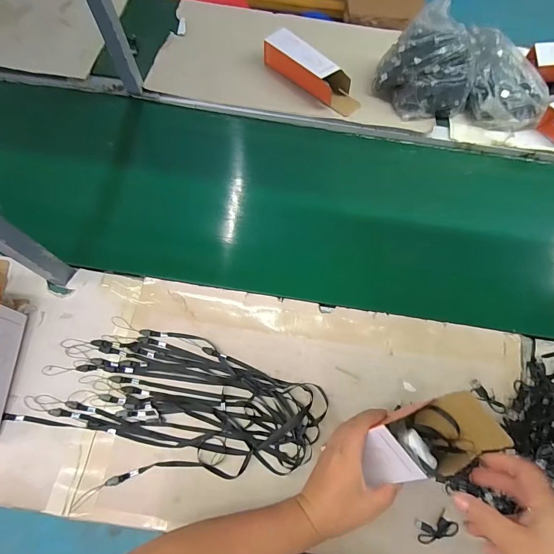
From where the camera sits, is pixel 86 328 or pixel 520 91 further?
pixel 520 91

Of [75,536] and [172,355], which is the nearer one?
[172,355]

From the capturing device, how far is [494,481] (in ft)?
1.151

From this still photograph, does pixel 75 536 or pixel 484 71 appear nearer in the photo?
pixel 484 71

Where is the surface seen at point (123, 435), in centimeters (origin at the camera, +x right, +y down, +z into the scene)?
(-22.1, 22.8, 51.1)

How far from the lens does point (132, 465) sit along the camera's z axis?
0.496 metres

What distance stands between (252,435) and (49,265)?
39.6 centimetres

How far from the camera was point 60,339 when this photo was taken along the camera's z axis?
0.563 meters

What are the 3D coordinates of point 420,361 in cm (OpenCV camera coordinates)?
(23.2, 13.6, 57.5)

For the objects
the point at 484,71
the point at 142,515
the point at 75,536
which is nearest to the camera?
the point at 142,515

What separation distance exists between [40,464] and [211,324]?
306 mm

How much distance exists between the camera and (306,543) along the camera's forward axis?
36.0cm

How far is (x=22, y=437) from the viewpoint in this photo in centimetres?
50.8

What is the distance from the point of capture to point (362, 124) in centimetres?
75.5

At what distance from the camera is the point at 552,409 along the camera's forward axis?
0.532m

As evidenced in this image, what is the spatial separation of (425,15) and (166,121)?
0.560 meters

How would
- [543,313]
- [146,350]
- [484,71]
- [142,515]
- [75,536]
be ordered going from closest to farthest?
[142,515] < [146,350] < [484,71] < [543,313] < [75,536]

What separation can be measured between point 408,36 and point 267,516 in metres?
0.858

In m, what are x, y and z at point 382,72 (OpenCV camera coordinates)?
(0.225, -0.436, 0.758)

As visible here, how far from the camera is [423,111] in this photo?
751 mm

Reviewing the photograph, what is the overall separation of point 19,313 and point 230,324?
0.318 metres

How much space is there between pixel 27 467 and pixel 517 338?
2.538ft

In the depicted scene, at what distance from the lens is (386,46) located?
2.552ft
